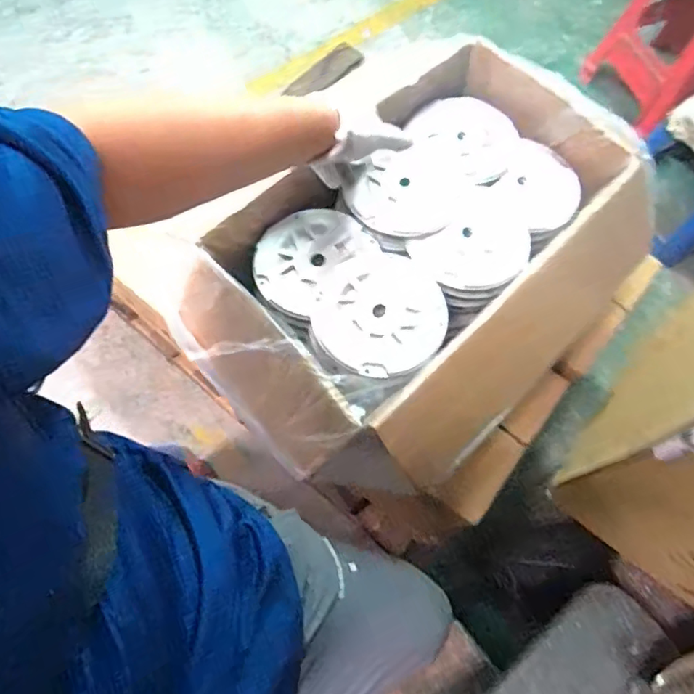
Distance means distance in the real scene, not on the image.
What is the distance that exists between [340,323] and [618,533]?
1.256 feet

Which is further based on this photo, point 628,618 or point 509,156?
point 509,156

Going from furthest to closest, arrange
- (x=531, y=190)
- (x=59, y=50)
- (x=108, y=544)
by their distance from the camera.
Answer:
(x=59, y=50) → (x=531, y=190) → (x=108, y=544)

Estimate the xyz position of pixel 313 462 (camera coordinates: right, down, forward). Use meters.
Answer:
(-0.033, 0.115, 0.535)

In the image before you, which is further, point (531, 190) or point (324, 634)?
point (531, 190)

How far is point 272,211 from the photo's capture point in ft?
1.951

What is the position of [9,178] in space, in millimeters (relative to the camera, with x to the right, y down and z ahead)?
(-153, -76, 242)

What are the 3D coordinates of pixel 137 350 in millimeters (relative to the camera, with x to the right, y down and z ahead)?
(-528, 10, 1351)

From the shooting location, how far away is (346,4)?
1.727 meters

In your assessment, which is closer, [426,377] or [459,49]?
[426,377]

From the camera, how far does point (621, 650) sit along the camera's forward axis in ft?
1.742

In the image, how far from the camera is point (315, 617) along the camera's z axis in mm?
506

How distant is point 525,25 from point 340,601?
184.1cm

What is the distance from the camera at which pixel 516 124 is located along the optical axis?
0.679 metres

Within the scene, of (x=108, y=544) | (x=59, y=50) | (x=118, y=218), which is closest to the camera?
(x=108, y=544)

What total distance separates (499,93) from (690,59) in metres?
0.996

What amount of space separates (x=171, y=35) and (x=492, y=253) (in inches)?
65.09

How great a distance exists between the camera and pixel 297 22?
1747 mm

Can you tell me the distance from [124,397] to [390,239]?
0.926 metres

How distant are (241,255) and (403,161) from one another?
0.221 meters

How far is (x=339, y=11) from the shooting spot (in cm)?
173.1

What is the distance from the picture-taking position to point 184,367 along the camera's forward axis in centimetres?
122.5

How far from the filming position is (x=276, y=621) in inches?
18.31
